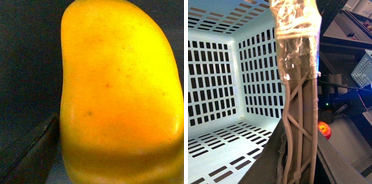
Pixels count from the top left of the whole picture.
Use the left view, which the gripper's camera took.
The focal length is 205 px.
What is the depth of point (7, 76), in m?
0.133
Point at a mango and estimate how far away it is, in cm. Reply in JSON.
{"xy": [122, 95], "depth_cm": 7.9}
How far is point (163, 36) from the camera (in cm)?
9.8
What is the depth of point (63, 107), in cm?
8.6
